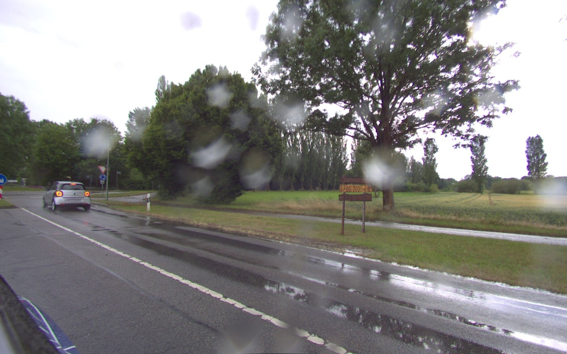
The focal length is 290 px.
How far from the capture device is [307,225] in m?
11.2

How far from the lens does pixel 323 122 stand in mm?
15805

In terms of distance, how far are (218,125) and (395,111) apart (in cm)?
1130

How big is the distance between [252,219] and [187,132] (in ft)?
35.7

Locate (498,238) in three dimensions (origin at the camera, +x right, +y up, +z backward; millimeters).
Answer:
(6287, -1744, -8427)

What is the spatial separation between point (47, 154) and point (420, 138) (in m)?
62.5

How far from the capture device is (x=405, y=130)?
49.0 feet

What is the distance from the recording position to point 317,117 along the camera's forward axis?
19.4m

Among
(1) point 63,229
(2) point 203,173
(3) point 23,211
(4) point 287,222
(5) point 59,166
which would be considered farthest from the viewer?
(5) point 59,166

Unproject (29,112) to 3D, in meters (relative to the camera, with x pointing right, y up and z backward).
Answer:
(-30.59, 7.58, -36.05)

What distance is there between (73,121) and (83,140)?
454 centimetres

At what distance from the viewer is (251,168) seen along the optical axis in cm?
2060

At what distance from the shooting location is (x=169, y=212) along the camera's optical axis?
617 inches

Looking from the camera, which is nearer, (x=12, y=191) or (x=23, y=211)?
(x=23, y=211)

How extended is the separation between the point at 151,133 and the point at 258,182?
9.78 m

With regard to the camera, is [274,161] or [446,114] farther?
[274,161]

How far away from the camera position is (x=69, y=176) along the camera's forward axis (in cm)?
5589

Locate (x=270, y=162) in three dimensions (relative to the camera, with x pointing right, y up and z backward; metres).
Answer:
(-0.61, 0.97, -21.69)

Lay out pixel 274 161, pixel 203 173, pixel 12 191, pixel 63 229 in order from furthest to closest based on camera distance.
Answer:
pixel 12 191 → pixel 203 173 → pixel 274 161 → pixel 63 229

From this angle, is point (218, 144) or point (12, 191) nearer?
point (218, 144)

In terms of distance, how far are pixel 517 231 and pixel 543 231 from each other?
712 mm

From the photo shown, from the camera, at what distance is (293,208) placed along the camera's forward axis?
18.4 metres

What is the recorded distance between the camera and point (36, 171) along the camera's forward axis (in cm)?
5551
